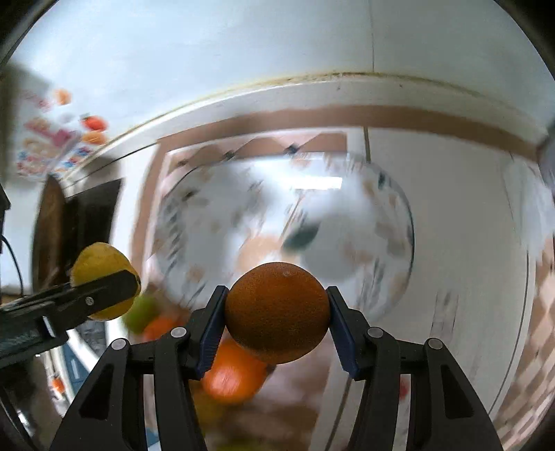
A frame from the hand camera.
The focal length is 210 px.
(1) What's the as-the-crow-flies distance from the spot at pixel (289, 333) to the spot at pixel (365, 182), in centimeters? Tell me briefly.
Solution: Roughly 14.8 centimetres in a straight line.
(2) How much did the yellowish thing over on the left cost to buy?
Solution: Can't tell its price from here.
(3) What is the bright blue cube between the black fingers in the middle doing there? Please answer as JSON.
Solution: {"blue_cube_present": false, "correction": "The thing between the black fingers is round and brownish-orange, not a blue cube."}
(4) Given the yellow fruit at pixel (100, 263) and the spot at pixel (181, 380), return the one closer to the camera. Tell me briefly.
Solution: The spot at pixel (181, 380) sits closer.
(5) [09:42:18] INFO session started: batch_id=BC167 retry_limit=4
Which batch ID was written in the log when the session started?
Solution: BC167
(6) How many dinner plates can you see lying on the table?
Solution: I can see one plate.
